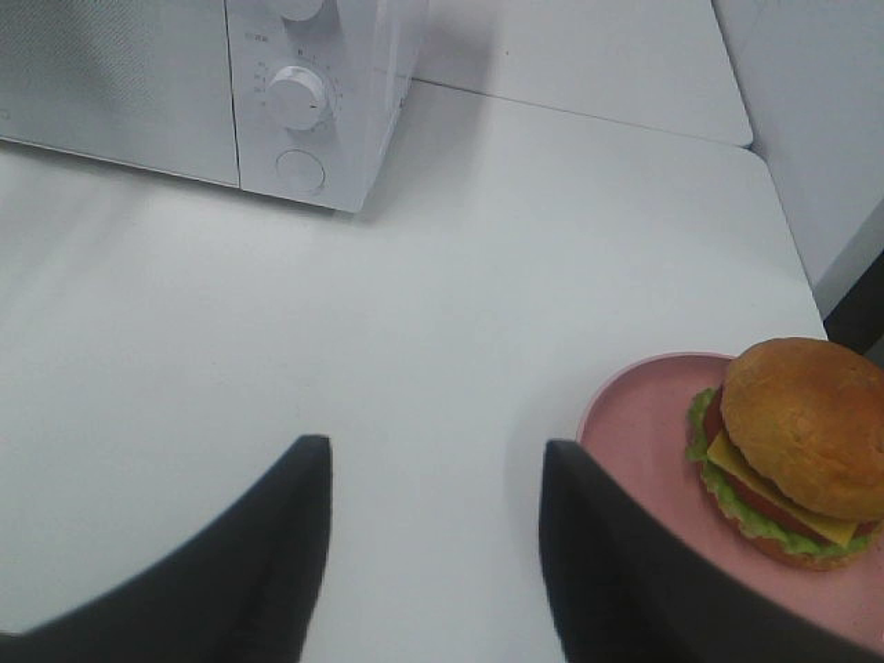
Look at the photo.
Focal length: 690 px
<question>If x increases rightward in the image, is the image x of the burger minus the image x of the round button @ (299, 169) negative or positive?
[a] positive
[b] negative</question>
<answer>a</answer>
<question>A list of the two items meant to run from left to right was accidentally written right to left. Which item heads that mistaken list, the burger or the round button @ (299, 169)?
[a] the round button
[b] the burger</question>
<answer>b</answer>
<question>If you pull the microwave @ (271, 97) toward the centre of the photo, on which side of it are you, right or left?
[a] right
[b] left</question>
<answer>a</answer>
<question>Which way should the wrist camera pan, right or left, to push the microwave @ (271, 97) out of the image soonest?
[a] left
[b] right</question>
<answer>b</answer>
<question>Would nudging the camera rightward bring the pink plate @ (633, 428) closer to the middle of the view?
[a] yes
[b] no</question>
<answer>a</answer>
